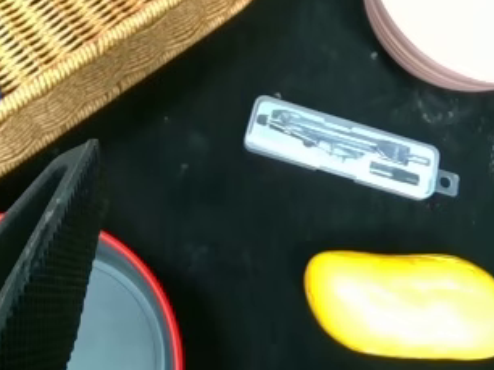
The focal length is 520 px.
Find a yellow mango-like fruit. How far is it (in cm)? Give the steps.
Position in the image: (415, 306)
Opposite edges: (407, 358), (412, 256)
Apparent span = sqrt((412 - 407)^2 + (358 - 256)^2) = 102 px
Real span ≈ 5.4 cm
Depth = focal length * real span / apparent span = 520 * 5.4 / 102 = 27.5 cm
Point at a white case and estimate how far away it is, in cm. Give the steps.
Position in the image: (301, 136)
Opposite edges: (249, 121), (457, 181)
Apparent span = sqrt((457 - 249)^2 + (181 - 121)^2) = 216 px
Real span ≈ 14.5 cm
Depth = focal length * real span / apparent span = 520 * 14.5 / 216 = 34.9 cm
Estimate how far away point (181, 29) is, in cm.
32.1
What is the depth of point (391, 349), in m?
0.276
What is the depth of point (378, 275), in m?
0.284
